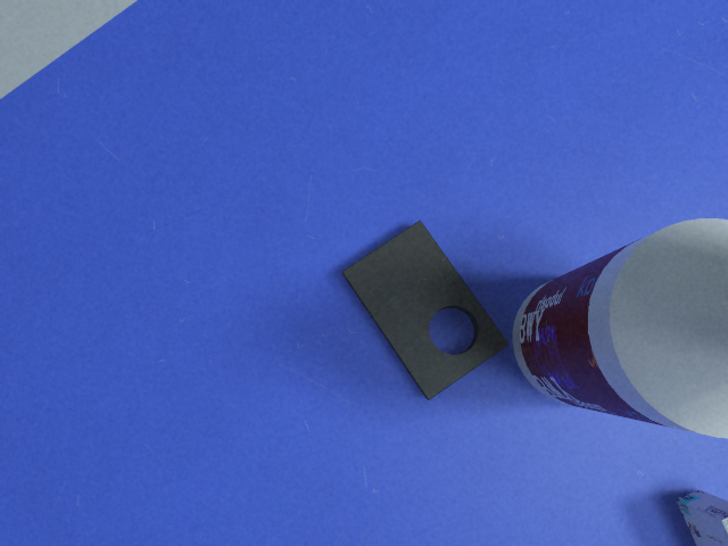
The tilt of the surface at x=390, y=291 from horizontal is 0°.
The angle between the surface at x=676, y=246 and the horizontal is 58°.
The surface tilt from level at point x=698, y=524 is 90°.
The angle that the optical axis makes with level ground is 80°.
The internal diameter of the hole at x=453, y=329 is 25 millimetres.
